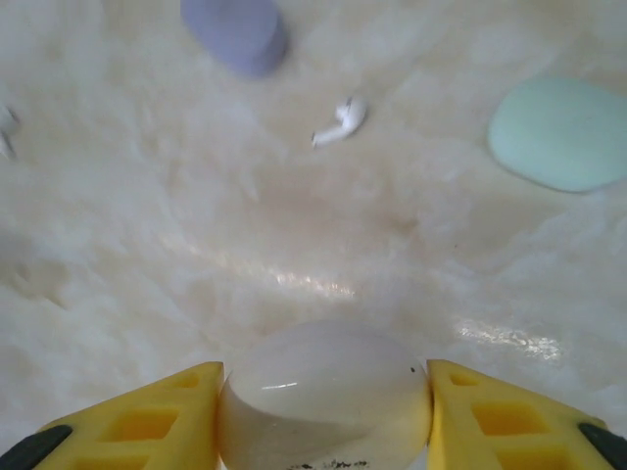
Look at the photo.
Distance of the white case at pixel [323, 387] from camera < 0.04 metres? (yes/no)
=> No
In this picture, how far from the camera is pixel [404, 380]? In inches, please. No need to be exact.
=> 3 inches
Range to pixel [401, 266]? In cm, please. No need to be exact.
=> 19 centimetres
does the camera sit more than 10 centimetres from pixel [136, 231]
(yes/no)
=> Yes
